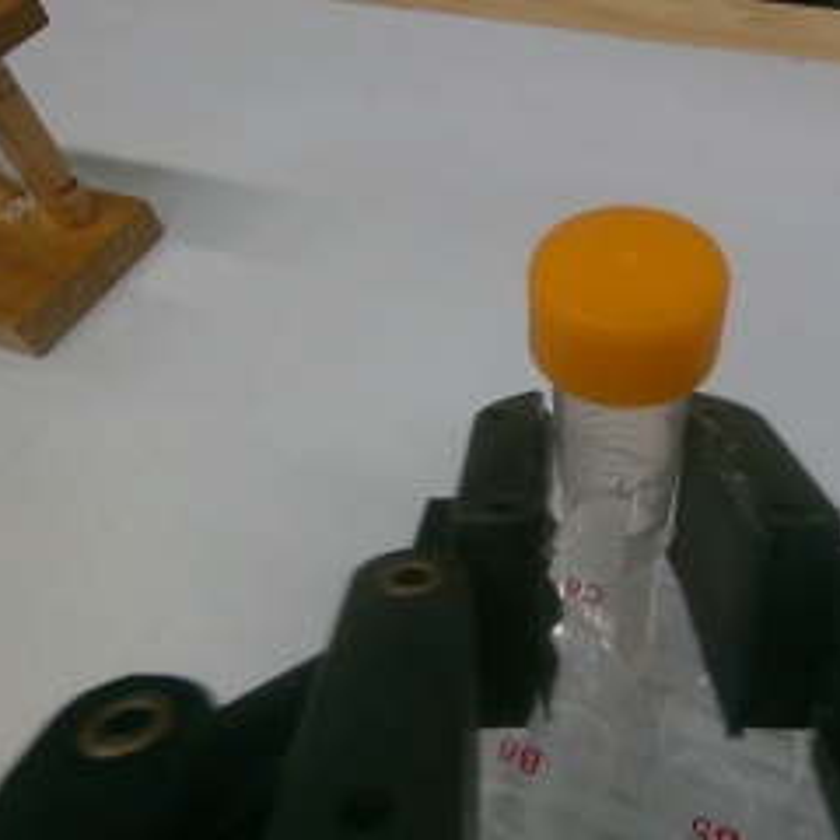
the orange cap at (628, 271) grasp width ... 0.6 inches
